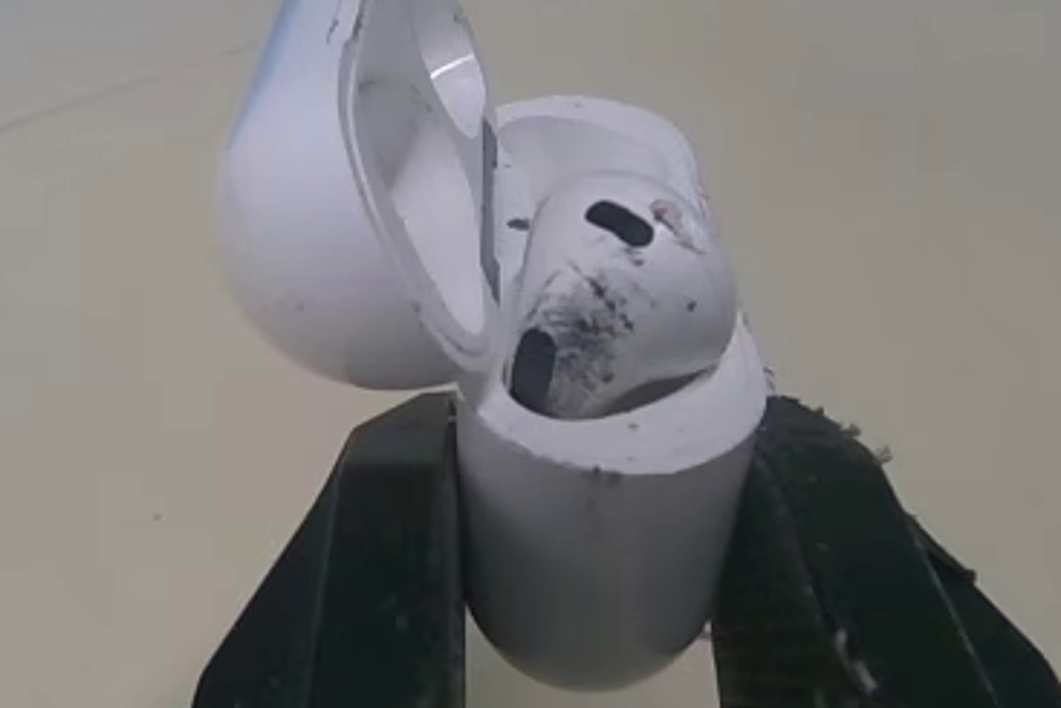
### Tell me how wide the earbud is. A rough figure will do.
14 mm

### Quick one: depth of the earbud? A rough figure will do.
69 mm

